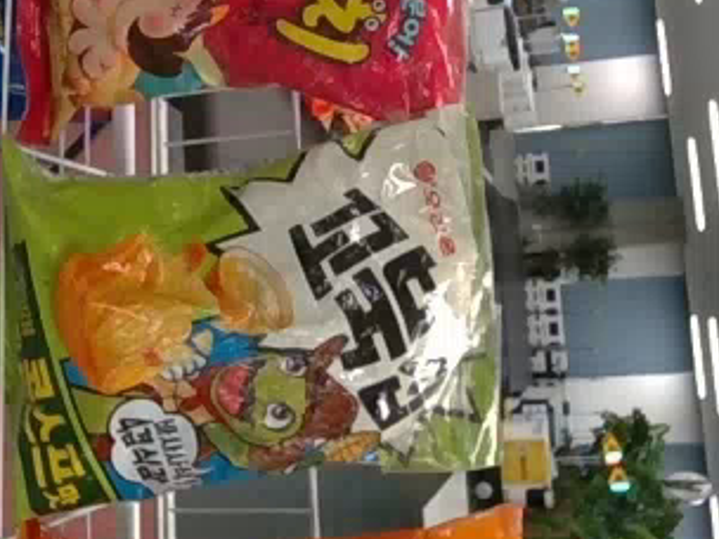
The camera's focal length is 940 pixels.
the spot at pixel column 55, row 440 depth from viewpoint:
38.7 cm
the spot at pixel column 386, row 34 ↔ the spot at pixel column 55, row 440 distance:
22.3 cm
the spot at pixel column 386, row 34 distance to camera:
41.4 cm
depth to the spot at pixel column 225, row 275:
39.6 cm
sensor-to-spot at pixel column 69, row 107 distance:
40.3 cm
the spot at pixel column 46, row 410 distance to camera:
38.3 cm
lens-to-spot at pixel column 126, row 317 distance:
37.5 cm
